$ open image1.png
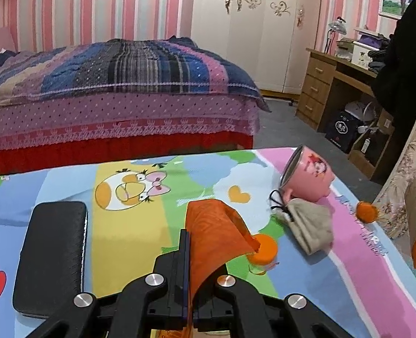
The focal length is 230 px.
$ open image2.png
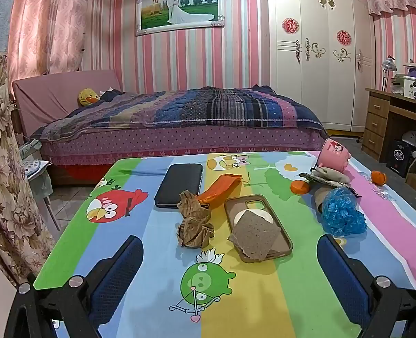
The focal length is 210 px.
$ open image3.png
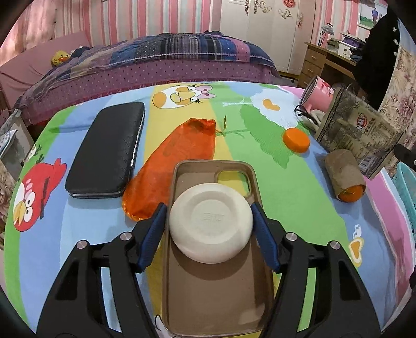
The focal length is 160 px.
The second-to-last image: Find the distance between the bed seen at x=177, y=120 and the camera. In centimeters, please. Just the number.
120.4
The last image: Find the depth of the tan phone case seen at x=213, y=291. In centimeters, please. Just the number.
8.6
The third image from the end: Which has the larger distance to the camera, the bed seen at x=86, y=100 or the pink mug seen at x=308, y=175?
bed
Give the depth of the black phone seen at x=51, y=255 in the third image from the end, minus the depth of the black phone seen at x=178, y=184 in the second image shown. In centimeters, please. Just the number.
-23.7
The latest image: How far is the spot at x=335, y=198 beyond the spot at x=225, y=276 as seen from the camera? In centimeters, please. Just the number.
4.7
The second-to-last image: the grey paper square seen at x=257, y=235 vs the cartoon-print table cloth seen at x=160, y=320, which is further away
grey paper square
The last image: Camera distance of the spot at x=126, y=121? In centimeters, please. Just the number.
18.4
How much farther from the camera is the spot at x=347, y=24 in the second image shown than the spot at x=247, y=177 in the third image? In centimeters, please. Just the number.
169.6
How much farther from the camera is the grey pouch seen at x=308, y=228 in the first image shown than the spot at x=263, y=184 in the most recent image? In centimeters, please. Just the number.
11.7
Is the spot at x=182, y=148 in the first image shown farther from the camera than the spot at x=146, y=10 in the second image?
No
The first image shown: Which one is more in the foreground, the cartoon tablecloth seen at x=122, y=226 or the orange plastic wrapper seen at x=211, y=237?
orange plastic wrapper
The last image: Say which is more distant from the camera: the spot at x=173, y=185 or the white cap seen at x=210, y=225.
spot at x=173, y=185
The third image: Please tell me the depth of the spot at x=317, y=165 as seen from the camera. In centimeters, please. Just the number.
17.3
